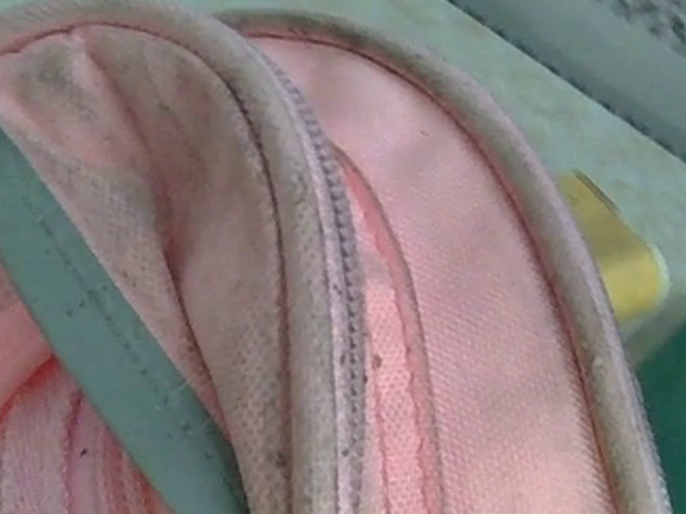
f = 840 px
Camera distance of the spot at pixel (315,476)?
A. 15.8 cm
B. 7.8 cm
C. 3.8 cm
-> B.
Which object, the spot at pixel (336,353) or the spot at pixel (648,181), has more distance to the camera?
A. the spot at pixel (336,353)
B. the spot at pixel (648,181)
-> B.
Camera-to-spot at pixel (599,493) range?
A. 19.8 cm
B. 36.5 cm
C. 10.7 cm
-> C.
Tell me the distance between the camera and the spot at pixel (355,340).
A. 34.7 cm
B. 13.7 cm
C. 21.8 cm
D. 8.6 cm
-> D.
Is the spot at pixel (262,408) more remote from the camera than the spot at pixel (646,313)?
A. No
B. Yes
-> A.
